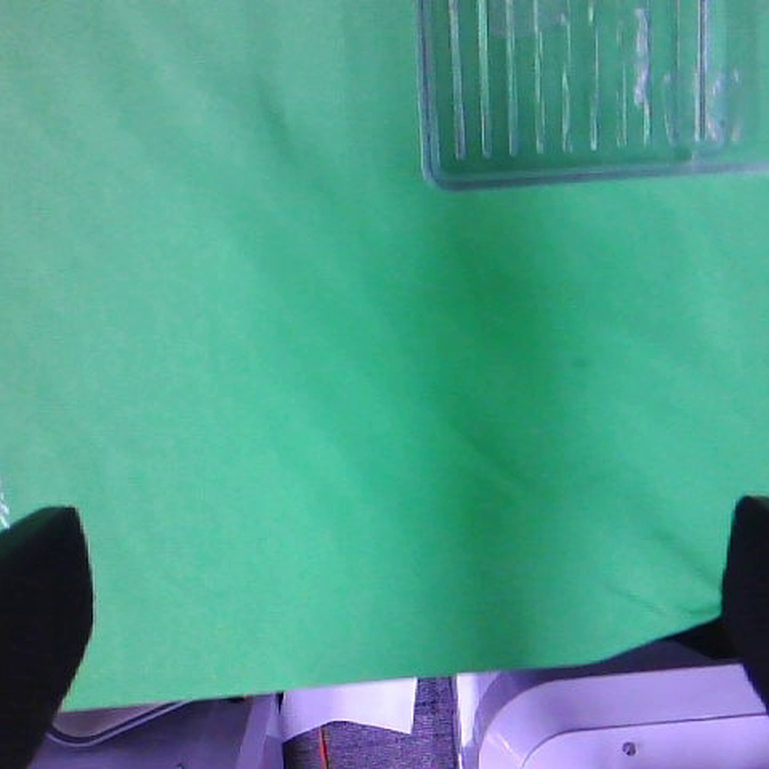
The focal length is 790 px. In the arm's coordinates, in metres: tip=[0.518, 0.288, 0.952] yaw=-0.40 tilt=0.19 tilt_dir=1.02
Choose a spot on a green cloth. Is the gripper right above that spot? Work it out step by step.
Green cloth: at (369, 423)
Where the gripper would land: (383, 333)
Gap right in the image ≈ -0.005 m
Gap up in the image ≈ -0.039 m
Image right, in the arm's axes = (cos(yaw), sin(yaw)) = (cos(-0.40), sin(-0.40)) = (0.921, -0.389)
Image up, in the arm's axes = (-sin(yaw), cos(yaw)) = (0.389, 0.921)
Move = gap right × image right + gap up × image up = -0.005 × (0.921, -0.389) + (-0.039) × (0.389, 0.921) = (-0.020, -0.034) m
Target = tip + move = (0.518, 0.288) + (-0.020, -0.034) = (0.498, 0.254) m
Length of the move = √((-0.020)² + (-0.034)²) = 0.039 m
Lined up (within 0.02 m)? 0.039 ≥ 0.02, so no
